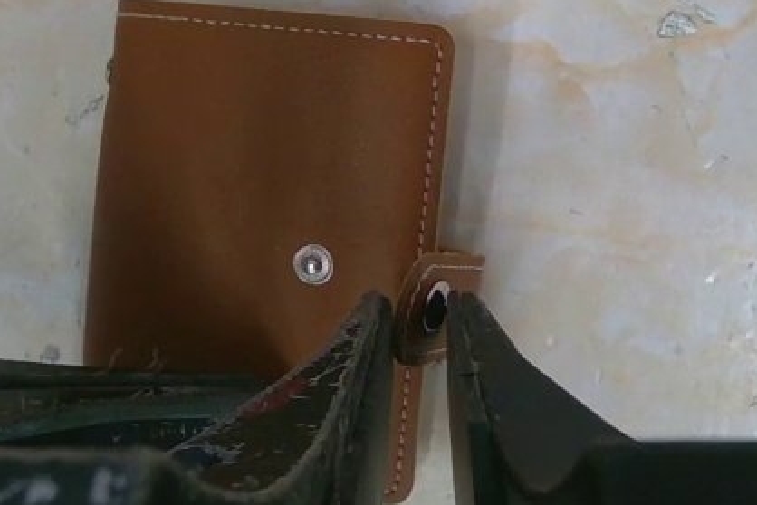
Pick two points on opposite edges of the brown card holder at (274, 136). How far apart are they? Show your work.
Actual size ≈ 8.8 cm
Opposite edges: (92, 233), (480, 269)
Size in pixels = sqrt((480 - 92)^2 + (269 - 233)^2) = 390 px
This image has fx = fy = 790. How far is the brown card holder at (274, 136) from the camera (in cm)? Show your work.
Depth = focal length * actual size / size in pixels = 790 * 8.8 / 390 = 17.8 cm
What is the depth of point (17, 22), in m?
0.192
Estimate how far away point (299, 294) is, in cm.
16.7
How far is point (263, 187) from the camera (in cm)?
16.6
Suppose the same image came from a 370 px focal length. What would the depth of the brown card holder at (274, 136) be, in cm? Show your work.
Depth = focal length * actual size / size in pixels = 370 * 8.8 / 390 = 8.3 cm
